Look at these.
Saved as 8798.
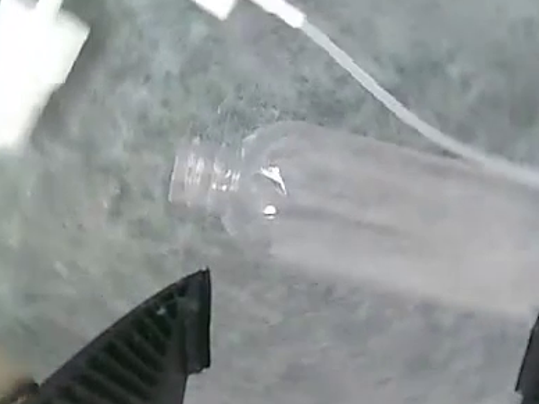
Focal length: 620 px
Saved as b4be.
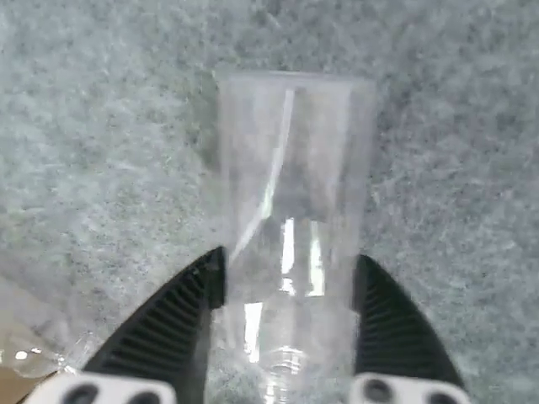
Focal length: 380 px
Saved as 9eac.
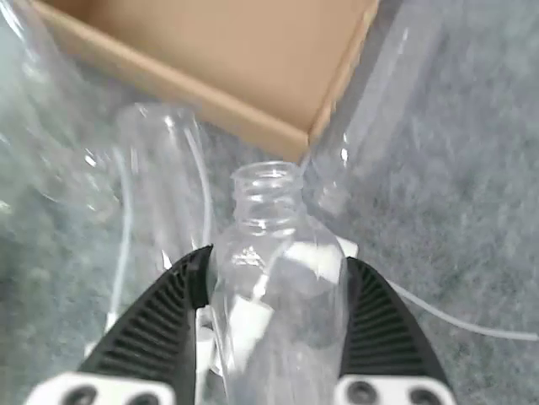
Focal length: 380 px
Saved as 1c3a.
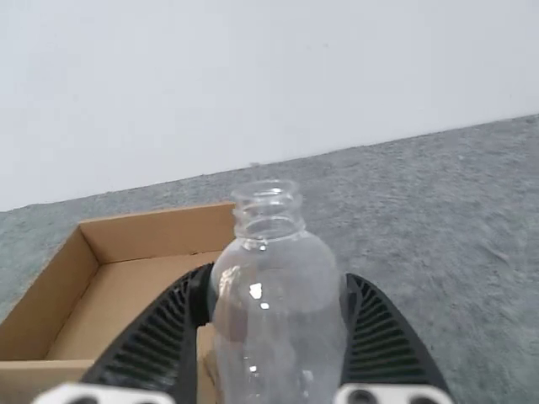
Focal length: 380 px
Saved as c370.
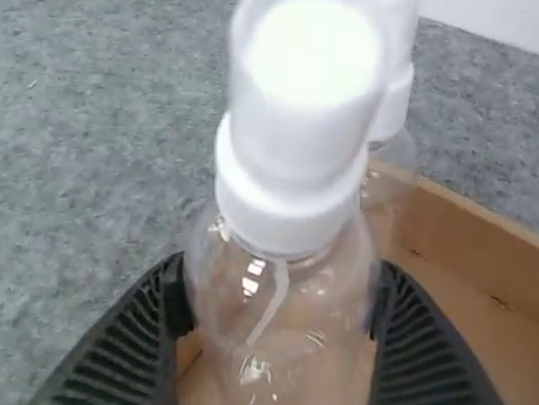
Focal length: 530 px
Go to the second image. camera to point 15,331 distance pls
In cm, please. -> 19.4 centimetres.
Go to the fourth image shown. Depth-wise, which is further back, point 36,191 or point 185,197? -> Point 36,191.
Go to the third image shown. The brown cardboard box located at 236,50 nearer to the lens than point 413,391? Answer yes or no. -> No.
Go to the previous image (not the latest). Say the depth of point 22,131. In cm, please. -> 48.6 centimetres.
